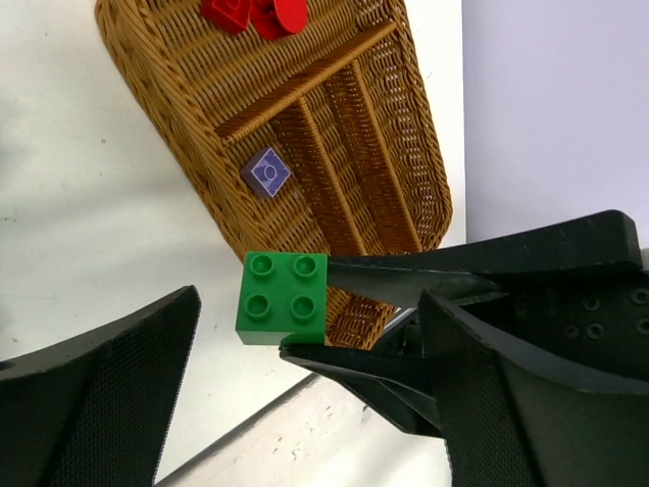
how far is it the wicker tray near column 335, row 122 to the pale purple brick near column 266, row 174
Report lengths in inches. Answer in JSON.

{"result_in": 4.9}

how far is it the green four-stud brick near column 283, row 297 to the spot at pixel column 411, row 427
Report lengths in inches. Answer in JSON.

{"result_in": 3.5}

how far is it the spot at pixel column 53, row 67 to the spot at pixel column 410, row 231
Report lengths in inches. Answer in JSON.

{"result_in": 14.6}

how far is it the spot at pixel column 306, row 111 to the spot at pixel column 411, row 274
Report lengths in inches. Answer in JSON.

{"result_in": 8.8}

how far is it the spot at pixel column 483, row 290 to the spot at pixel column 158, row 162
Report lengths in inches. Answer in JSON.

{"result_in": 10.1}

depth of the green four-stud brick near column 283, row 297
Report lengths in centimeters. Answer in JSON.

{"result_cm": 14.9}

